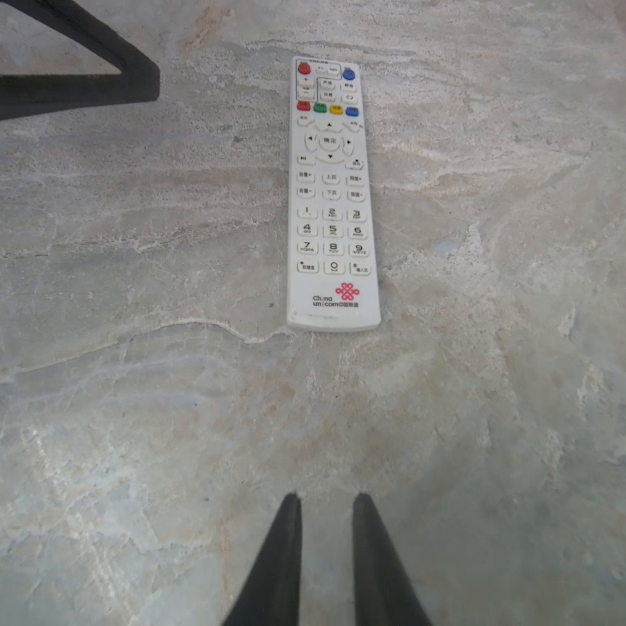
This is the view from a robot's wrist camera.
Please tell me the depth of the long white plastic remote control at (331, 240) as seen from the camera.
Approximately 0.192m

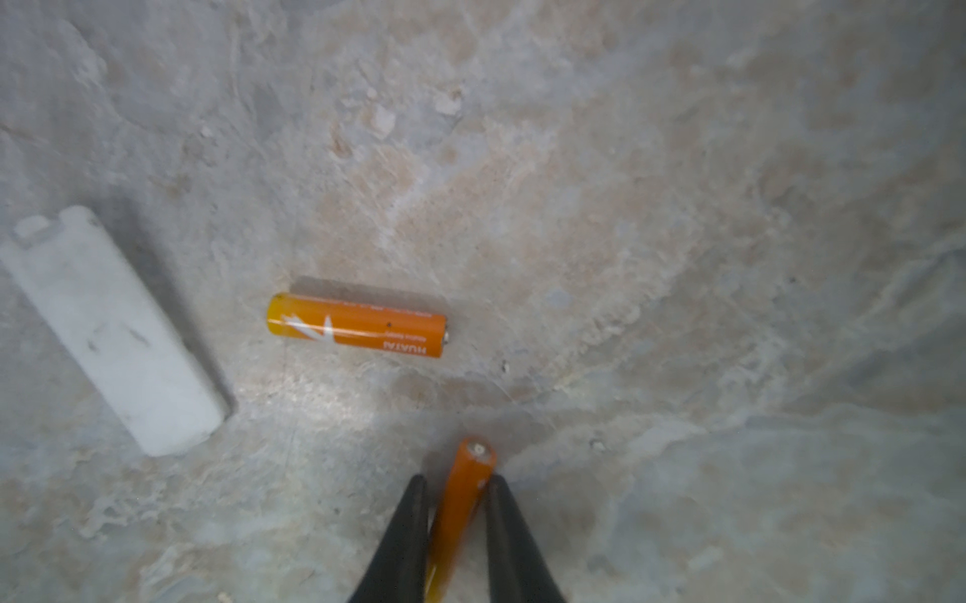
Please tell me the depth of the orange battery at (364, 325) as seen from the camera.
Approximately 0.080m

